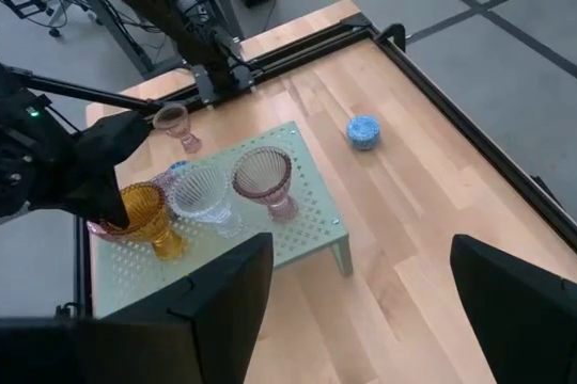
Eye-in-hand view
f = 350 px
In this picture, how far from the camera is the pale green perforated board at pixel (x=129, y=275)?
Maybe 43 centimeters.

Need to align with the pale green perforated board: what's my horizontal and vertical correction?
Jog 27 centimeters to the left and 19 centimeters down.

